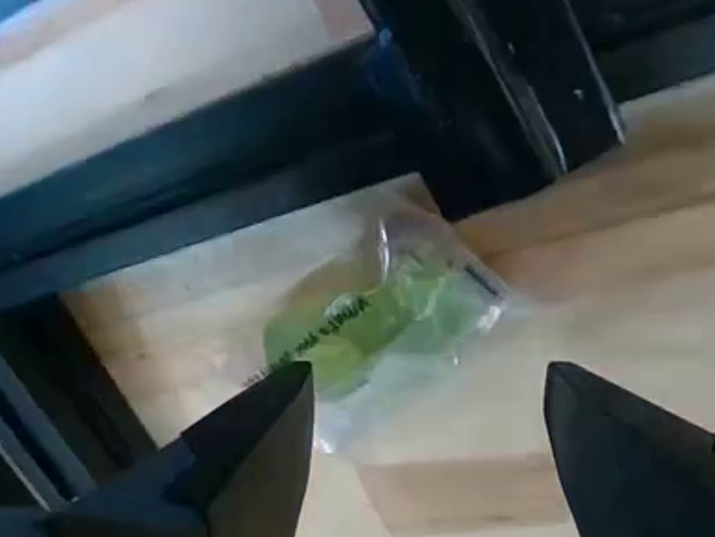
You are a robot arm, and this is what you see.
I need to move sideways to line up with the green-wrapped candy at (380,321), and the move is 11 mm to the left.
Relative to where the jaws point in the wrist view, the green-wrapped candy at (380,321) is 9 mm up.
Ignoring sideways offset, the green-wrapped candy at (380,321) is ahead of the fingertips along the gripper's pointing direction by 12 mm.
